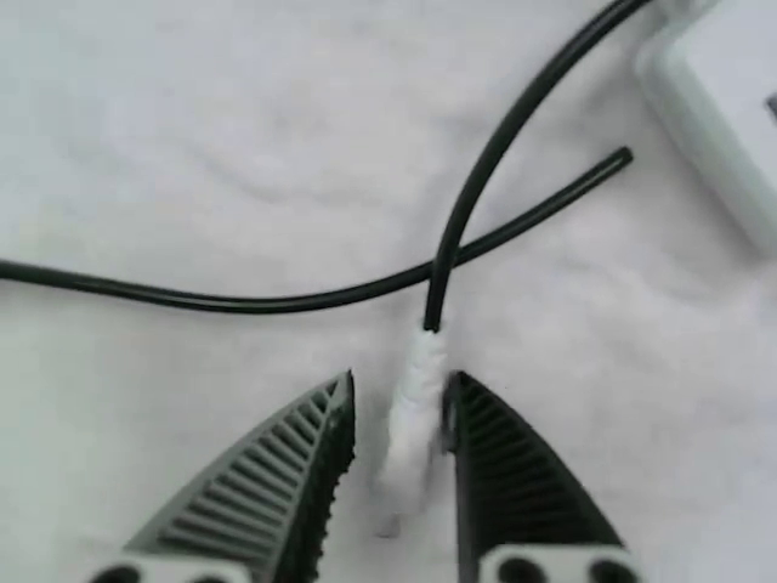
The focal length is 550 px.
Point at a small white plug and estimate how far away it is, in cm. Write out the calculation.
Location: (417, 403)
Edges: (388, 429), (436, 437)
Size in pixels = √((436 − 388)² + (437 − 429)²) = 49 px
Actual size ≈ 1.1 cm
Depth = focal length × actual size / size in pixels = 550 × 1.1 / 49 = 12.3 cm
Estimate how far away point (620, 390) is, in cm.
12.2
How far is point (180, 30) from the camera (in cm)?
10.4
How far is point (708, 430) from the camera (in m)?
0.12
